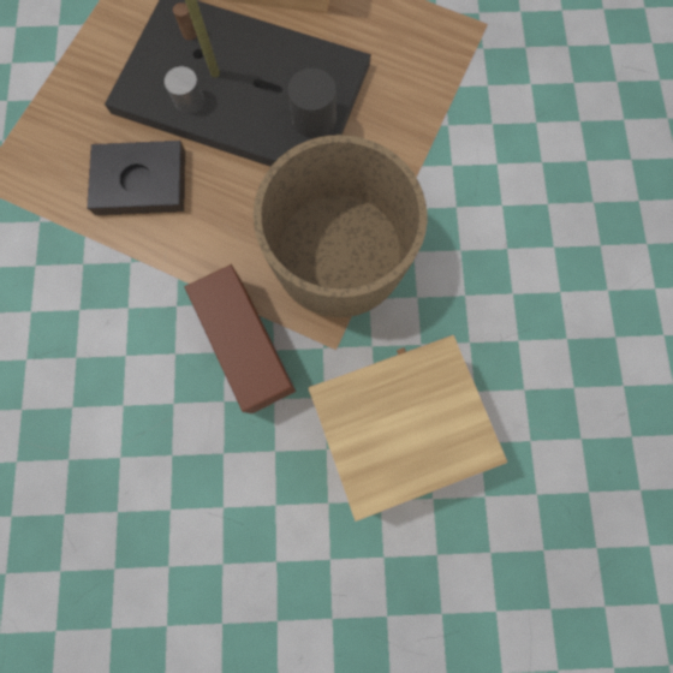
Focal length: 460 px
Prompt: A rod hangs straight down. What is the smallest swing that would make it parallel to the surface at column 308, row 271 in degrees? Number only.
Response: 90

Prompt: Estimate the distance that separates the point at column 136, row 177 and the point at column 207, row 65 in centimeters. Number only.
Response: 10.6

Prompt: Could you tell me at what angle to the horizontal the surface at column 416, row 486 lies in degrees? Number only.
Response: 0

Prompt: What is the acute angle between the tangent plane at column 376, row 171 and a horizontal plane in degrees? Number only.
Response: 87

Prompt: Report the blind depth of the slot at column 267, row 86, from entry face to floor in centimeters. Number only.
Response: 0.8

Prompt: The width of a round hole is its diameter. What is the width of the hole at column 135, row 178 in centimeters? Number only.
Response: 2.4

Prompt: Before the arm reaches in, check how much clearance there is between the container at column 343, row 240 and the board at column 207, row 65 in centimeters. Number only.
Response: 0.9

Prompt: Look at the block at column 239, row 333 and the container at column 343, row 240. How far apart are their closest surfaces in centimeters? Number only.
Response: 2.2

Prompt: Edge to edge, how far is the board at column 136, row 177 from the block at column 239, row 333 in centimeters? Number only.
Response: 6.9

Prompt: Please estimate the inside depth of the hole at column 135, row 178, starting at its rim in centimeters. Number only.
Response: 0.5

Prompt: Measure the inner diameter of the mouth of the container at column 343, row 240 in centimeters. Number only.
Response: 9.5

